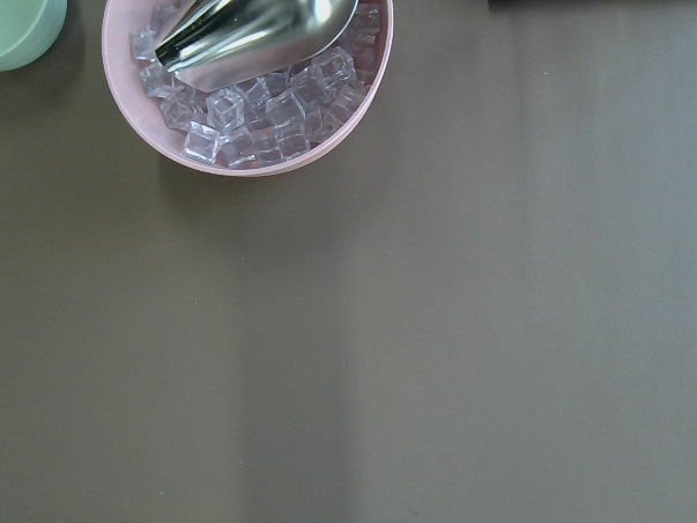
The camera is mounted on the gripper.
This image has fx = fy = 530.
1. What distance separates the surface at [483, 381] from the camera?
41.4 cm
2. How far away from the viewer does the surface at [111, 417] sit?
44.5 cm
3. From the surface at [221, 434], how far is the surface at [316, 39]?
30.8 cm
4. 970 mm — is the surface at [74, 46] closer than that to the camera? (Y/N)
Y
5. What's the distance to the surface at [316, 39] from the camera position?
35.2 cm
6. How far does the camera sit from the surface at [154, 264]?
44.9 cm
